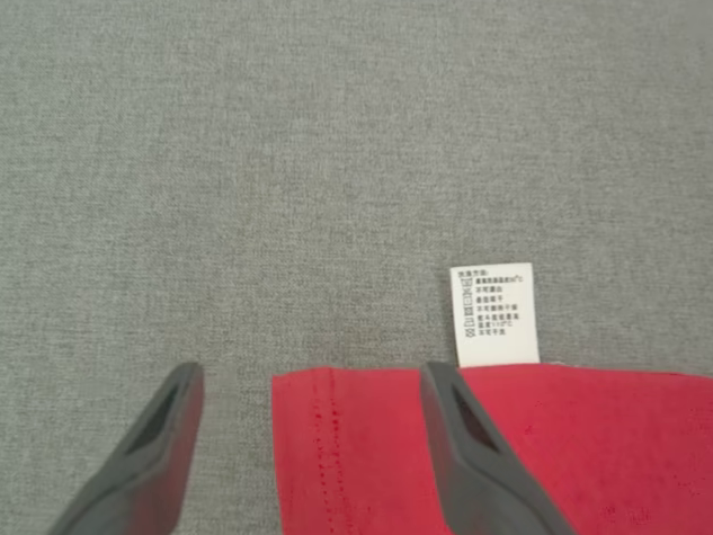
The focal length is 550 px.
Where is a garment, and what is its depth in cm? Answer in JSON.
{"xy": [659, 515], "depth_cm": 15.0}
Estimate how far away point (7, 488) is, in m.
0.162
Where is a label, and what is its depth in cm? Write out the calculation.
Location: (492, 312)
Endpoints: (490, 265), (498, 363)
Size in pixels = √((498 − 490)² + (363 − 265)²) = 98 px
Physical size ≈ 3.2 cm
Distance = focal length × physical size / size in pixels = 550 × 3.2 / 98 = 18.0 cm
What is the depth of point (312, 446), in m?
0.148
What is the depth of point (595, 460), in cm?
15.4
